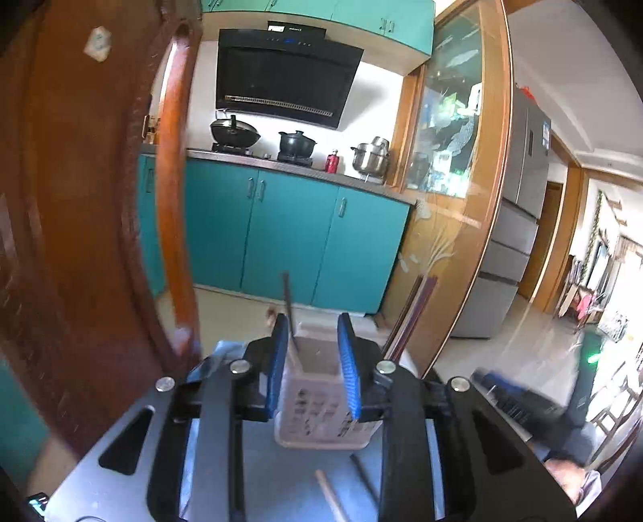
Estimate the camera's range to the spot at (494, 251). (in inches) Answer in a sentence.
In camera coordinates, the spot at (494, 251) has a depth of 48 inches.
At what distance from the camera does the spot at (268, 433) appear (inches)? Answer in a sentence.
Relative to the camera, the spot at (268, 433) sits at a depth of 10 inches.
For this image, determine the depth of the spot at (480, 367). (in inches) Tell me briefly.
The depth at the spot at (480, 367) is 44 inches.
